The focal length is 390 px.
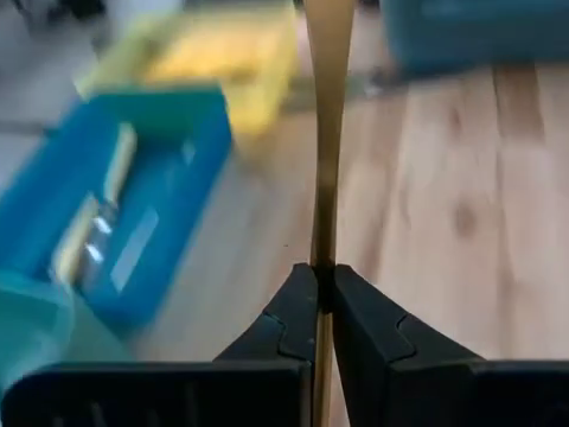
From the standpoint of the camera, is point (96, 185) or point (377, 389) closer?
point (377, 389)

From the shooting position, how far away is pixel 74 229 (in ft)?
1.33

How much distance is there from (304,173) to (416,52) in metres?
0.20

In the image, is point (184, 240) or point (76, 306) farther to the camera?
point (184, 240)

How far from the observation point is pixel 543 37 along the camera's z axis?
39.1 centimetres

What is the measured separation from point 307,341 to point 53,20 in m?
4.10

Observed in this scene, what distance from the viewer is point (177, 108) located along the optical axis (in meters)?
0.45

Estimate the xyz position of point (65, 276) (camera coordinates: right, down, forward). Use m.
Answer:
(-0.208, 0.060, 0.366)

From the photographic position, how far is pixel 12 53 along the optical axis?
3023 mm

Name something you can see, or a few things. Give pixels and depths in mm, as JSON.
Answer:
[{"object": "brownish-handled utensil", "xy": [326, 141], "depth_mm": 95}, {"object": "brownish handle", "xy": [321, 263], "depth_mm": 102}]

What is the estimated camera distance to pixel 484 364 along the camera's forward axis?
0.117ft

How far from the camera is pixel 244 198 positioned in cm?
39.7

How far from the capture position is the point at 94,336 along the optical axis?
251 mm

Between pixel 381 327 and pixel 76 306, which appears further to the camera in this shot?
pixel 76 306

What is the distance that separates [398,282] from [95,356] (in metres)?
0.22

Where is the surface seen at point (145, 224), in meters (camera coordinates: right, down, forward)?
(-0.145, 0.012, 0.402)

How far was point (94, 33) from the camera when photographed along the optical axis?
9.591ft

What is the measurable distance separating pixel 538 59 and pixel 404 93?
0.14m
